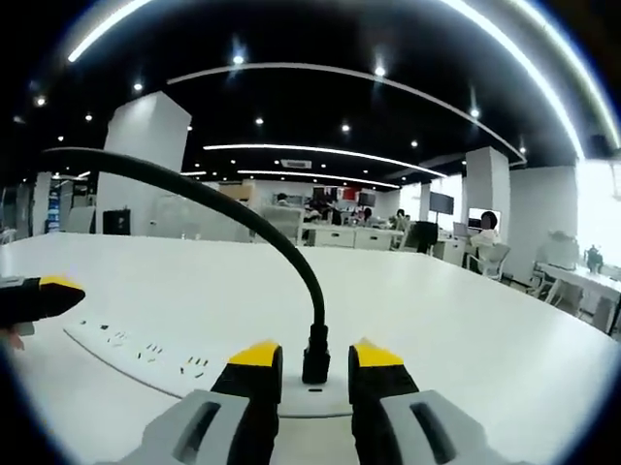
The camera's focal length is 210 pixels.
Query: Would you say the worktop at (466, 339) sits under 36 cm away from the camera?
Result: Yes.
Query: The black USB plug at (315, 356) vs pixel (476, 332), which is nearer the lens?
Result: The closer one is the black USB plug at (315, 356).
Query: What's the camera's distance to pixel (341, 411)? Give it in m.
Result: I'd estimate 0.099 m.
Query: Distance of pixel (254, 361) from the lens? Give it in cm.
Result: Around 8.6 cm.
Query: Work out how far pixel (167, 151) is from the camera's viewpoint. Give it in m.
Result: 2.247 m.
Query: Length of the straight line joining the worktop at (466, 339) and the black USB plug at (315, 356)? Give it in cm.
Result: Best guess: 18.4 cm.
